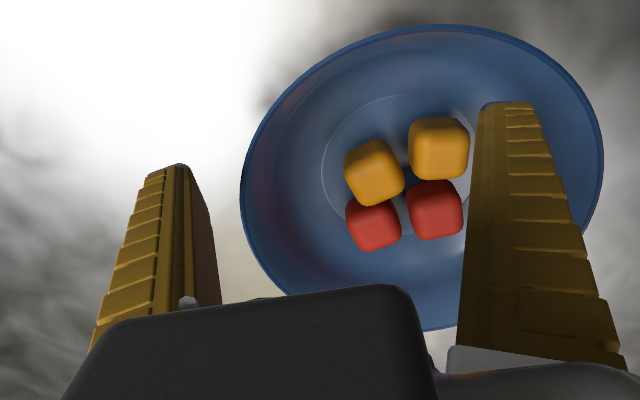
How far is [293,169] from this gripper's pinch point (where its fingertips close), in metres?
0.064

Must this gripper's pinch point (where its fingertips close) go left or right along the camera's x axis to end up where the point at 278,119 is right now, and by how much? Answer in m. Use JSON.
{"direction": "left", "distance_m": 0.025}

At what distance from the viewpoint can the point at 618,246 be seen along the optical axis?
0.892 feet

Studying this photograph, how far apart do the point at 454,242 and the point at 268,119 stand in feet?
0.509

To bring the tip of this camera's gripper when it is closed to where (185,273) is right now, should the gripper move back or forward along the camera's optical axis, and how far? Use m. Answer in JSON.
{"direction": "back", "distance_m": 0.068}

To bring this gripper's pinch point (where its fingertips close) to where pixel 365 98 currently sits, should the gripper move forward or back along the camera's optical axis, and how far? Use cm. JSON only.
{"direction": "forward", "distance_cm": 4.4}

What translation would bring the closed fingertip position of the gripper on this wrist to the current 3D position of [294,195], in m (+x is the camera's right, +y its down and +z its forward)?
(-0.021, 0.014, 0.069)

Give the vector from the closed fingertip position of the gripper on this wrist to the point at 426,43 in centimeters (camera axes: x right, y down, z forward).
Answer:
(4.3, -5.4, 0.5)

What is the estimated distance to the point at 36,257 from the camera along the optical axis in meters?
0.290

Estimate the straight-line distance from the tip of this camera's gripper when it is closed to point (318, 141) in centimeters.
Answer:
6.0

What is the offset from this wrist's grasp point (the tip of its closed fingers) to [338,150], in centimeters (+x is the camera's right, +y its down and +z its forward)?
(0.6, -1.4, 6.3)

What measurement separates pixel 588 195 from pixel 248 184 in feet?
0.559

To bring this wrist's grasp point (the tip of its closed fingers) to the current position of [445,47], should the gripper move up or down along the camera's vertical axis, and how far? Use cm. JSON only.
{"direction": "up", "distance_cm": 5.5}

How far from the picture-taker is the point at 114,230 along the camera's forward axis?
27.5cm

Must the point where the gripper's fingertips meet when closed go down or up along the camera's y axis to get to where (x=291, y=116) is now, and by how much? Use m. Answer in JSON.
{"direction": "up", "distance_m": 0.027}

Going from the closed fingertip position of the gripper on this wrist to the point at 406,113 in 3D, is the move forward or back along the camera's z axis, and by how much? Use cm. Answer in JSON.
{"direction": "forward", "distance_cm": 5.0}

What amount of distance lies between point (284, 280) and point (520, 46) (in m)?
0.166

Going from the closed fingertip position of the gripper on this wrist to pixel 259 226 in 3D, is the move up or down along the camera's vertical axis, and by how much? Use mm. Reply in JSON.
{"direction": "down", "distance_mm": 31}

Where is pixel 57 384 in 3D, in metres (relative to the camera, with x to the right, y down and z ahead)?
(-0.256, 0.180, 0.373)

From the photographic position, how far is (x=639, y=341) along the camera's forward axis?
1.057ft
